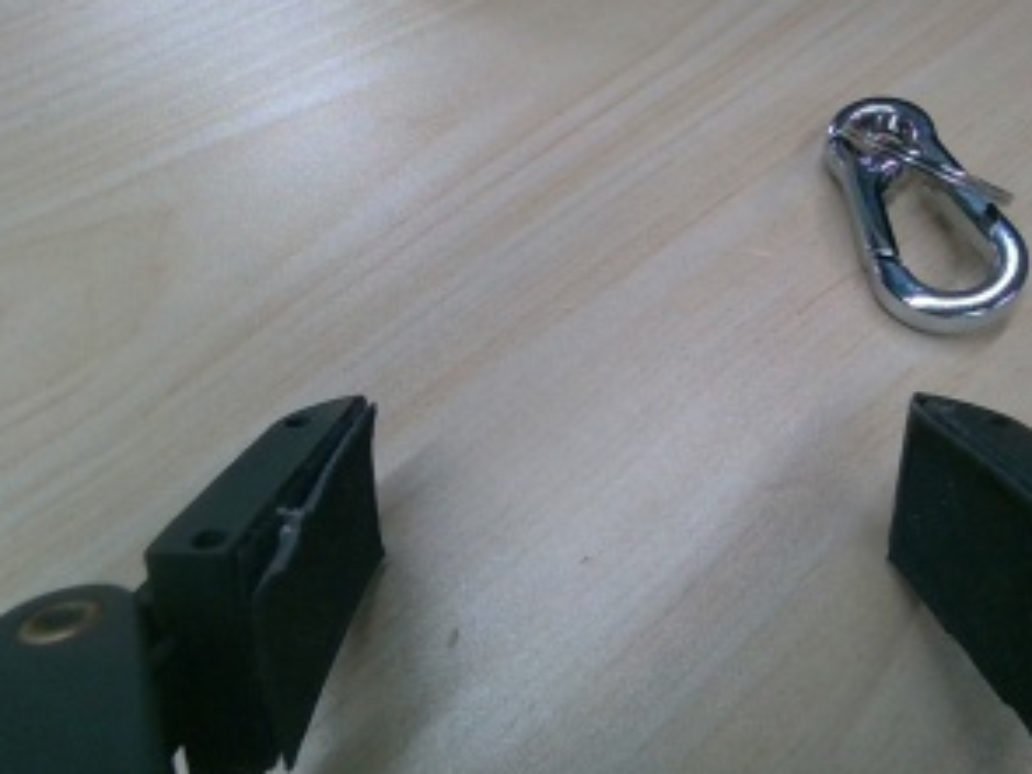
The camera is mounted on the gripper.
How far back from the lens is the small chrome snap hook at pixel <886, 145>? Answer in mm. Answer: Around 134 mm.
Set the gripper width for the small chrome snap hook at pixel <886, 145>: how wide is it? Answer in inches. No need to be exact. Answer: About 1 in.
